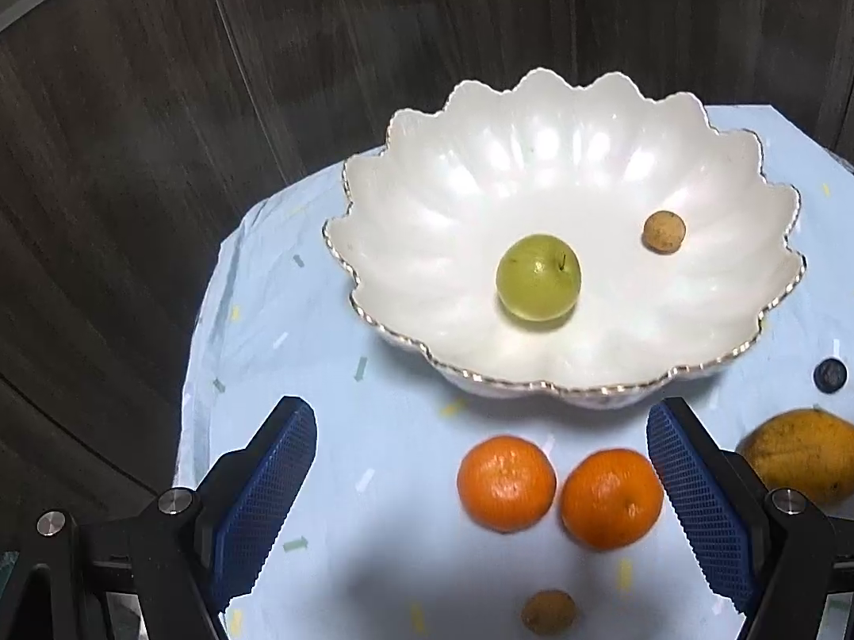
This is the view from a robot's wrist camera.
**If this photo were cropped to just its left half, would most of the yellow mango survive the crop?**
No

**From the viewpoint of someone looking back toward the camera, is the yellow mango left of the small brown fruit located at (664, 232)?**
Yes

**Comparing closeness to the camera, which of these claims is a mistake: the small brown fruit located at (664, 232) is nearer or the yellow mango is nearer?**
The small brown fruit is nearer

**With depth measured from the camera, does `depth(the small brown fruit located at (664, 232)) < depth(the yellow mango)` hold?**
No

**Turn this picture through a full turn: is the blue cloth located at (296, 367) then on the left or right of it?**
Left

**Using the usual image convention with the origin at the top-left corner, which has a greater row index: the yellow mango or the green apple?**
The yellow mango

